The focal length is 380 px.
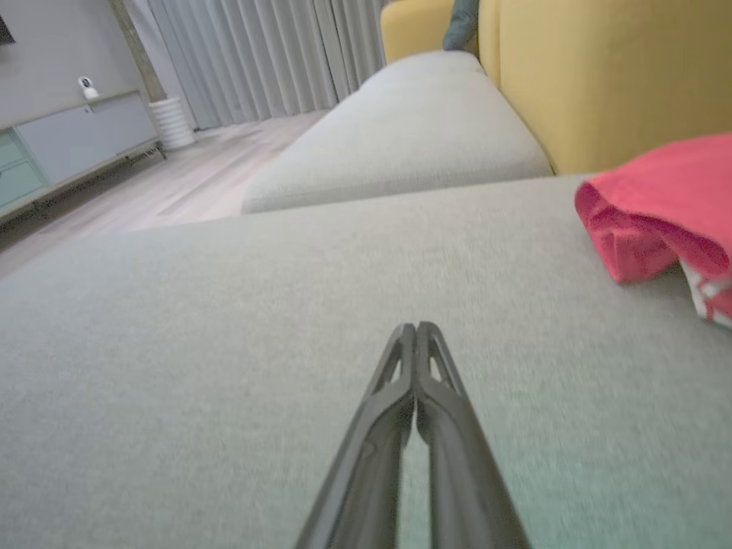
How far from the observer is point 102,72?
2968 millimetres

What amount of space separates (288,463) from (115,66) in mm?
3800

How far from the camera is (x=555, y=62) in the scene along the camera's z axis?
1.992ft

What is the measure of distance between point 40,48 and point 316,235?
10.562 feet

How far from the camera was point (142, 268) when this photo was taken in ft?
1.315

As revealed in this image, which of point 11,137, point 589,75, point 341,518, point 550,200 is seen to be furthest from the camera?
point 11,137

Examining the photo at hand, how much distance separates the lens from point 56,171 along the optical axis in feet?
7.530

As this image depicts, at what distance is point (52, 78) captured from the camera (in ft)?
8.534

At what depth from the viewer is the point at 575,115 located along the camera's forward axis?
528mm

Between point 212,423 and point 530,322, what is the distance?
18.6cm

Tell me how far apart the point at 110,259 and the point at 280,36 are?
147.68 inches

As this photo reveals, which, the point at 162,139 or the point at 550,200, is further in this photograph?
the point at 162,139

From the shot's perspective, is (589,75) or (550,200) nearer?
(550,200)

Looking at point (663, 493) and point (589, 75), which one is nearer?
point (663, 493)

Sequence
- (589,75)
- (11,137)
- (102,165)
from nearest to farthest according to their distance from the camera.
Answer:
(589,75)
(11,137)
(102,165)

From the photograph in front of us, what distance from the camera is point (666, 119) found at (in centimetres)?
44.5

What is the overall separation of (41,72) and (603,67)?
127.65 inches

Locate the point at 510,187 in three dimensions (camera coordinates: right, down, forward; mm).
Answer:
(151, -90, 385)

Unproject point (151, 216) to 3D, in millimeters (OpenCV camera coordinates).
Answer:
(-1022, -275, 1952)

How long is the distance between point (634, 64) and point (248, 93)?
399.9cm

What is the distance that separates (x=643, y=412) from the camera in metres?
0.150

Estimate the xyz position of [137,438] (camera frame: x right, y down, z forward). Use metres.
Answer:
(-0.126, 0.091, 0.215)

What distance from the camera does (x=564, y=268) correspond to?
24.0 centimetres
